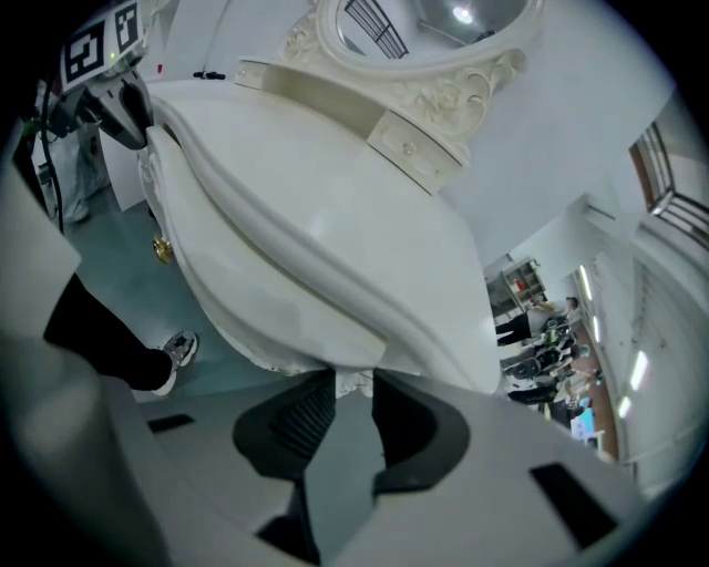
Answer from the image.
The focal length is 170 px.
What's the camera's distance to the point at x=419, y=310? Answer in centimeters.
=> 9cm
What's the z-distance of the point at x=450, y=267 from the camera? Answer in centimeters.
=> 14cm
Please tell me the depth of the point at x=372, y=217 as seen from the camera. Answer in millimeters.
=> 119mm
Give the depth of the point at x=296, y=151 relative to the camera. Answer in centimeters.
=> 12cm
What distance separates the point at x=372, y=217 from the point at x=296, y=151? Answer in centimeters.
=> 9cm
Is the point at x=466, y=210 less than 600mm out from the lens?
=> Yes
